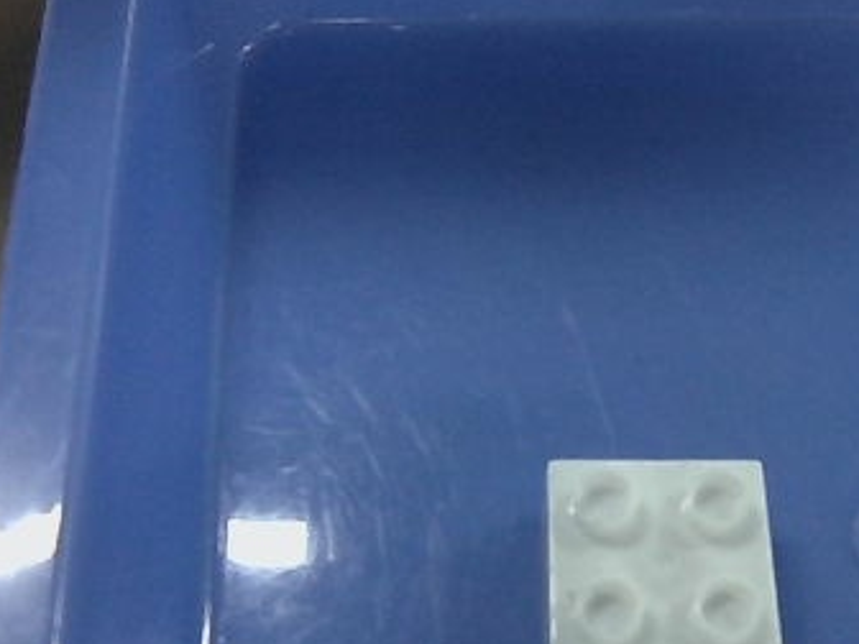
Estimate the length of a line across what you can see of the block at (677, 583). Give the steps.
Real size ≈ 3.1 cm
Edges: (550, 583), (773, 583)
Size in pixels = 773 − 550 = 223 px
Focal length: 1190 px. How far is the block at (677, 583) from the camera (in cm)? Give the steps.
Distance from the camera = focal length × real size / size in pixels = 1190 × 3.1 / 223 = 16.5 cm
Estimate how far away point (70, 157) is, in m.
0.18
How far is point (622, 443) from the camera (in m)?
0.20
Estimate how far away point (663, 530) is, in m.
0.17
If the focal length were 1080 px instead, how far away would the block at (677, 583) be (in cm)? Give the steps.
Distance from the camera = focal length × real size / size in pixels = 1080 × 3.1 / 223 = 15.0 cm
